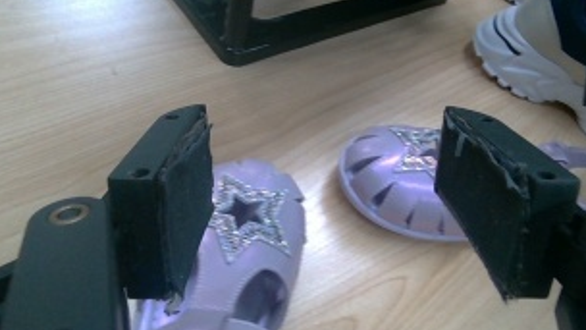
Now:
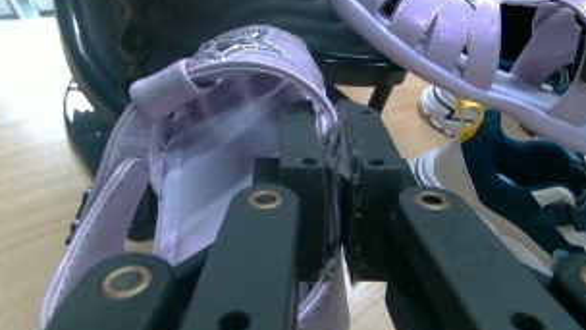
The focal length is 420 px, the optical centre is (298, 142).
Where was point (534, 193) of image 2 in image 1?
out of view
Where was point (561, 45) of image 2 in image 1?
out of view
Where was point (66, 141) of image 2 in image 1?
out of view
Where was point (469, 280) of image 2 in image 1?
on the gripper
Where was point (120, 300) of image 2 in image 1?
on the gripper
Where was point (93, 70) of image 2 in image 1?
out of view
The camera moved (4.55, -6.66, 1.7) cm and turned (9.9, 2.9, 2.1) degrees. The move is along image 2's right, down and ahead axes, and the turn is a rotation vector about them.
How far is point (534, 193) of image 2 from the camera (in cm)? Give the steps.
Same point in image 1: out of view, so can't triangulate
Depth ≈ 29.6 cm
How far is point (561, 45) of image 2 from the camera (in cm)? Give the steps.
Same point in image 1: out of view, so can't triangulate
Depth ≈ 21.7 cm
